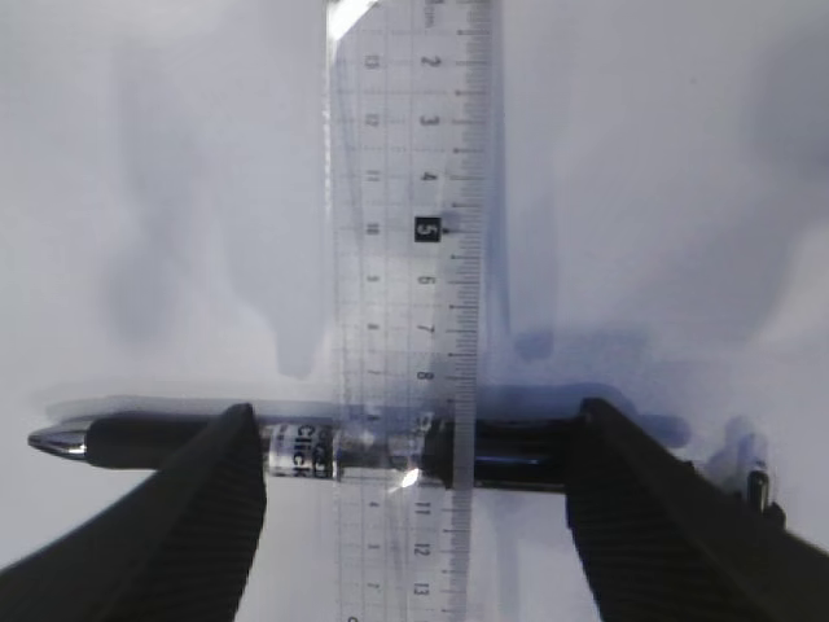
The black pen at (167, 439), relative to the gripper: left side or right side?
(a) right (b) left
b
